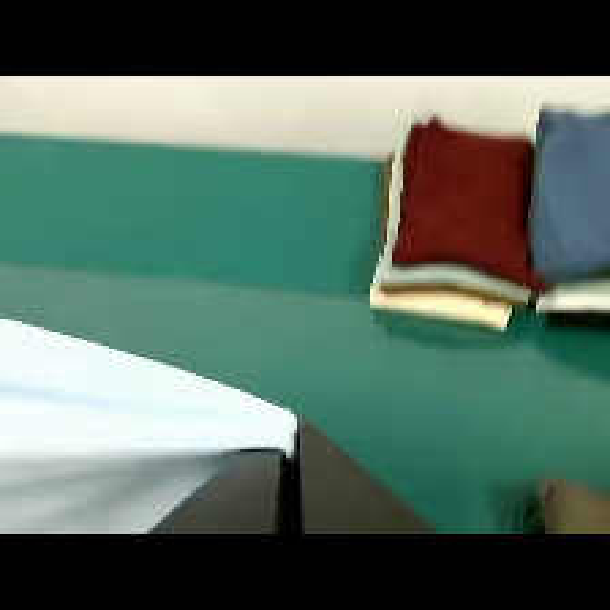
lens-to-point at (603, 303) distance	26.4 inches
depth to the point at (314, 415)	25.8 inches
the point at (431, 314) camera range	28.7 inches
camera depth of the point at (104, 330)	29.8 inches
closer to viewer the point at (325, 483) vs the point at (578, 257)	the point at (325, 483)
